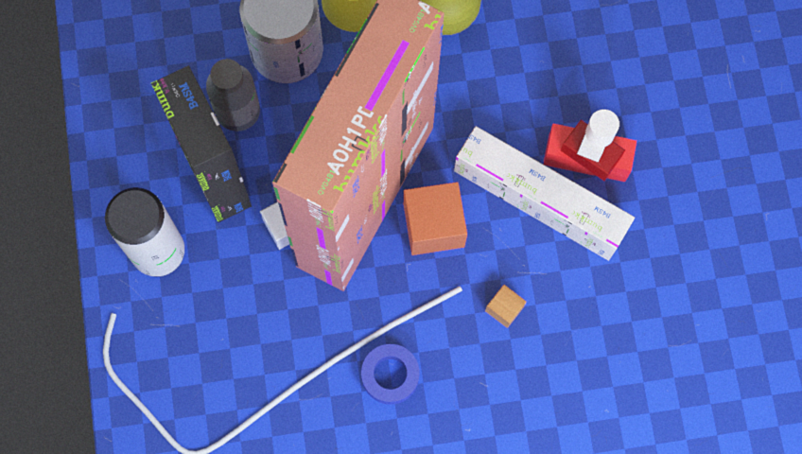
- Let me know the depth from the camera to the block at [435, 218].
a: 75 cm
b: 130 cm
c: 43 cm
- b: 130 cm
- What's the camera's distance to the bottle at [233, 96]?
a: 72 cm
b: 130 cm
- b: 130 cm
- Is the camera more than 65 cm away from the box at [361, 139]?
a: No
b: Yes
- b: Yes
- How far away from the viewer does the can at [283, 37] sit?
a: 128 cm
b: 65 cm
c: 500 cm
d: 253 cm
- a: 128 cm
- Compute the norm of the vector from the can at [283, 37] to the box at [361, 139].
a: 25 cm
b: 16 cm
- a: 25 cm
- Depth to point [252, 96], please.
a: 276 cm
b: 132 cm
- b: 132 cm
